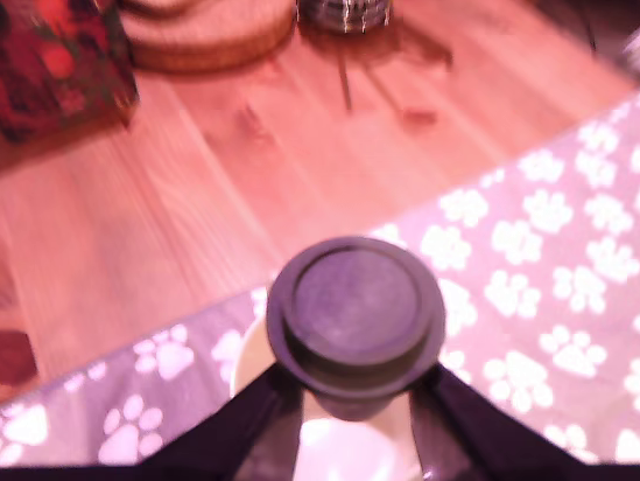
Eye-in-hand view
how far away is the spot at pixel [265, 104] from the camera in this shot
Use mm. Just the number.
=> 418
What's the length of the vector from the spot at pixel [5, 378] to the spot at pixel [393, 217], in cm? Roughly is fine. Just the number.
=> 24
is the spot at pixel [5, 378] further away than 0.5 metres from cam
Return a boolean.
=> false
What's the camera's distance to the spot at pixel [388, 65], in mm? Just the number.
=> 459
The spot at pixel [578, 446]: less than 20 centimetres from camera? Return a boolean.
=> false
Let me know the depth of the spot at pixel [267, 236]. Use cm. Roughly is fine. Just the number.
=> 33
